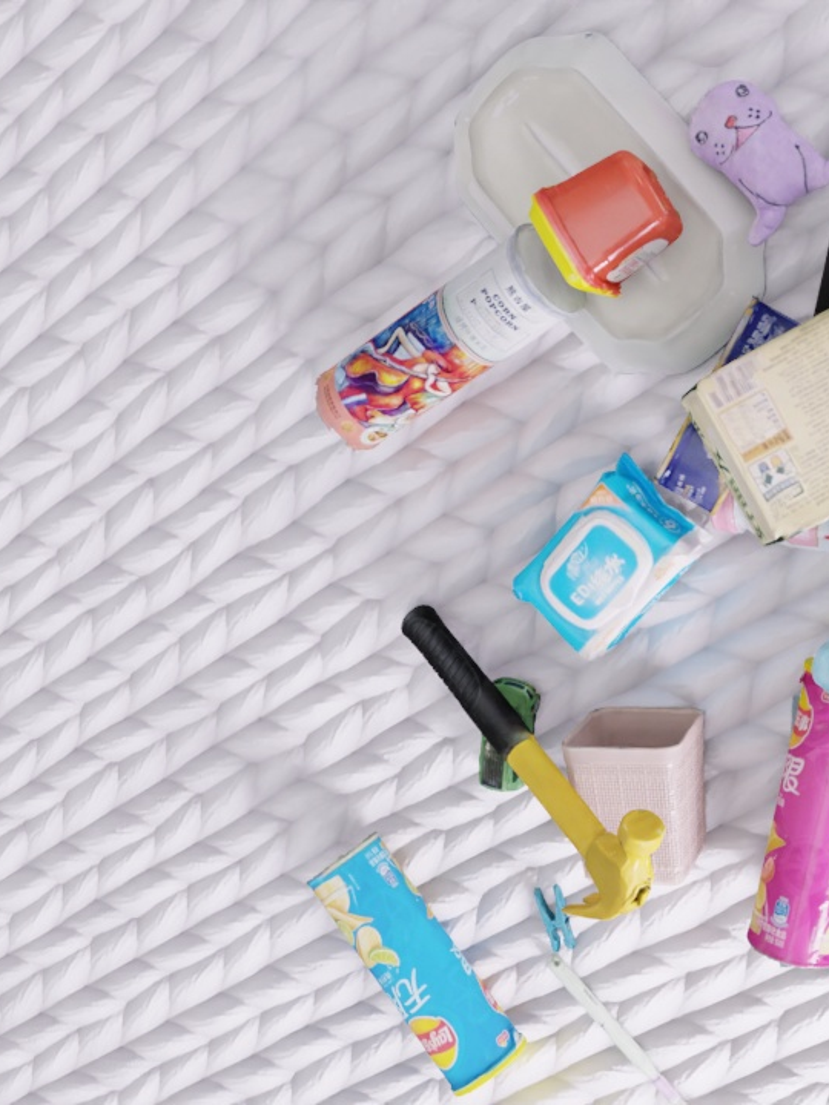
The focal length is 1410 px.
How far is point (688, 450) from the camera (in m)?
0.931
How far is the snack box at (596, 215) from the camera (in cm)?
93.7
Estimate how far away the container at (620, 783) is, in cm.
104.4
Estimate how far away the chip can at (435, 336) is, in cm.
101.6
